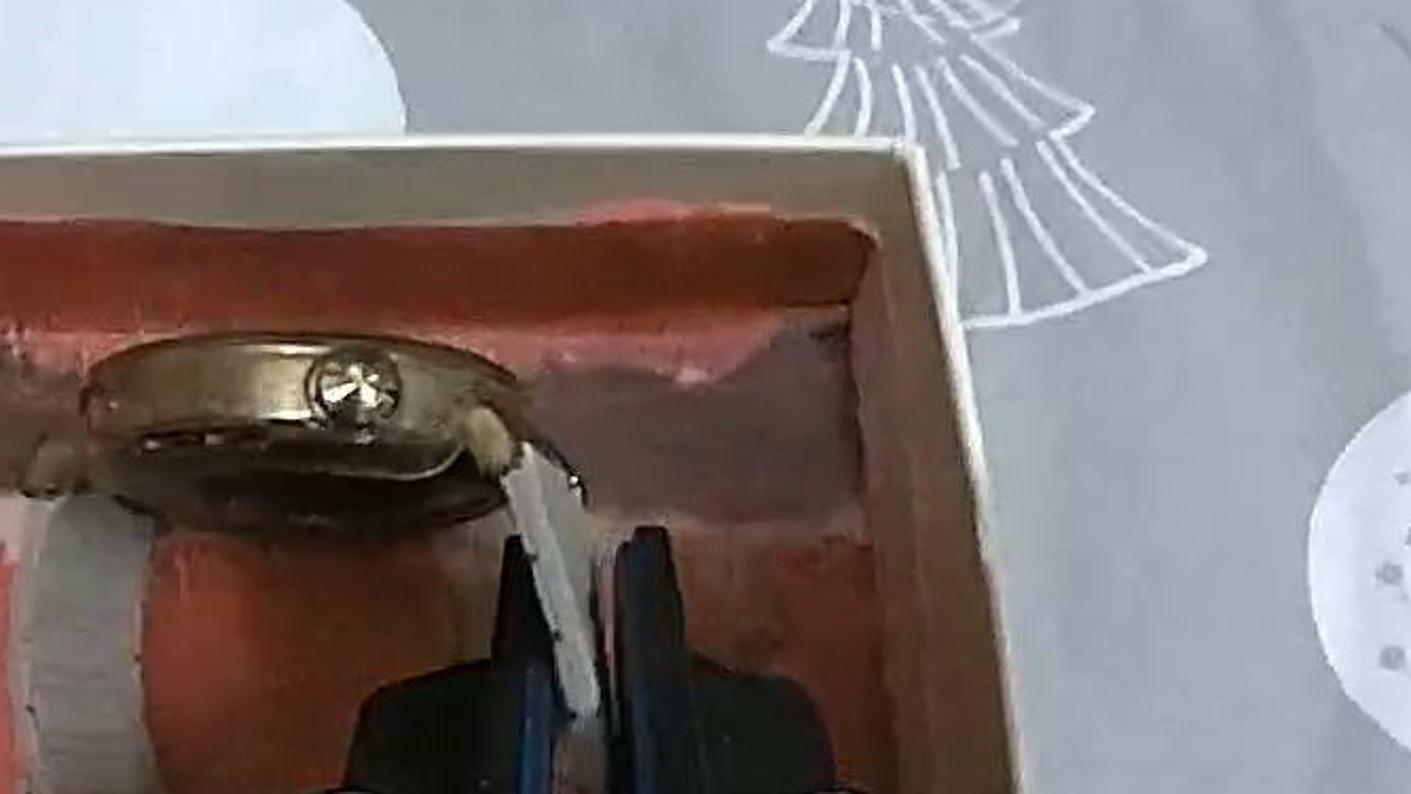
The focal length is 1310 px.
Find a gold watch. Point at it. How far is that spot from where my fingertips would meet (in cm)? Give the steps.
Where the fingertips would meet: at (575, 612), depth: about 12.9 cm
Gold watch: at (295, 420), depth: about 10.5 cm
Ahead = object depth - fingertip depth = 10.5 - 12.9 = -2.4 cm
Right of the fingertips: about -2.3 cm
Down from the fingertips: about -2.3 cm
Total distance = sqrt(ahead^2 + right^2 + down^2) = sqrt((-2.4)^2 + (-2.3)^2 + (-2.3)^2) = 4.0 cm
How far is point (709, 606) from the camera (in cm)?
13.6
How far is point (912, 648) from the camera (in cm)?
12.2
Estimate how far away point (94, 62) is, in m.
0.17
